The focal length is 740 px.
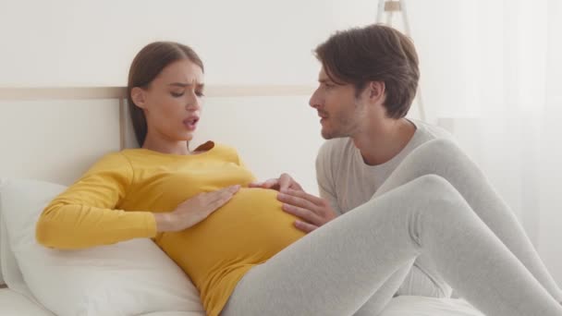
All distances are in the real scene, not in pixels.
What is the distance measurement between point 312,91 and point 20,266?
1151 millimetres

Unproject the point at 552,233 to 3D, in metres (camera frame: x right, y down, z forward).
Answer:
(1.05, 0.29, 2.88)

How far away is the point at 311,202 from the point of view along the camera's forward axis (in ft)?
6.11

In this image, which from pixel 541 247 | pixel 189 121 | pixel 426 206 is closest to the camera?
pixel 426 206

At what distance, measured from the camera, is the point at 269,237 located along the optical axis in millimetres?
1729

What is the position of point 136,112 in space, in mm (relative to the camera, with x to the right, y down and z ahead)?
(-392, -124, 2020)

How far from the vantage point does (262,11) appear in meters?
3.07

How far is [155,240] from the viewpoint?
6.27 feet

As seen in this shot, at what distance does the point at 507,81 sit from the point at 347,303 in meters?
1.87

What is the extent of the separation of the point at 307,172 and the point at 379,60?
0.62 metres

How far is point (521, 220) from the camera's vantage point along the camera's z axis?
300 cm

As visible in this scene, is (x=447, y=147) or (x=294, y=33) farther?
(x=294, y=33)

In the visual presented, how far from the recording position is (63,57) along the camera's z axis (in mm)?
2607

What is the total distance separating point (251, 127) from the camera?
2.32m

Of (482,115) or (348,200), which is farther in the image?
(482,115)

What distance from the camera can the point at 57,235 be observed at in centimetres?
159

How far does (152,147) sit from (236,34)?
3.69ft

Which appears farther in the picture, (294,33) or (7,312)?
(294,33)

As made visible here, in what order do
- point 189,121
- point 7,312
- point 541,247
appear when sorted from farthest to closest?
point 541,247 > point 189,121 > point 7,312

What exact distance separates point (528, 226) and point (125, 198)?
1.80 meters

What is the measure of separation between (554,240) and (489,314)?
1747mm

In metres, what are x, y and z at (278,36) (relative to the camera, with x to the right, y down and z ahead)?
(-0.01, -0.51, 3.14)

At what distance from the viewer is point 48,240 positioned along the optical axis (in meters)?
1.60
